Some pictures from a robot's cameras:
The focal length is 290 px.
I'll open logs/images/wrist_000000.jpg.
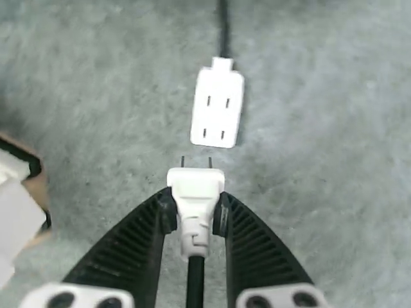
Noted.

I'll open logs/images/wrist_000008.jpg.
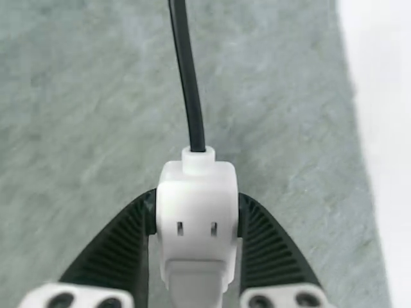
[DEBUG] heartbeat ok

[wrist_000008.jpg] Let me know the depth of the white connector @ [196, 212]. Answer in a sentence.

The z-distance from the camera to the white connector @ [196, 212] is 11.4 cm.

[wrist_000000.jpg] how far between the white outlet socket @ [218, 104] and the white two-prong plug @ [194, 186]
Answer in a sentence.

Taking depth into account, the white outlet socket @ [218, 104] and the white two-prong plug @ [194, 186] are 9.3 cm apart.

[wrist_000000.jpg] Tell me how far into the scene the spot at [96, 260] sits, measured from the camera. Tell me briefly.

The camera depth at the spot at [96, 260] is 8.7 cm.

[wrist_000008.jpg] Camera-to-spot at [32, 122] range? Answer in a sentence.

The spot at [32, 122] appears at a camera distance of 16.6 cm.

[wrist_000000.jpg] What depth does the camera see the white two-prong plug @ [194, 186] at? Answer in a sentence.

Looking through the camera, the white two-prong plug @ [194, 186] is about 12.8 cm away.

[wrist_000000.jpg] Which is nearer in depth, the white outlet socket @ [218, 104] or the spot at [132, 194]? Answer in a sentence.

Depth-wise, of the white outlet socket @ [218, 104] and the spot at [132, 194], the nearer is the white outlet socket @ [218, 104].

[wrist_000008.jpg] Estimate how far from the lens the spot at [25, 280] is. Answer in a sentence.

Measured from the camera, the spot at [25, 280] is 16.9 cm away.

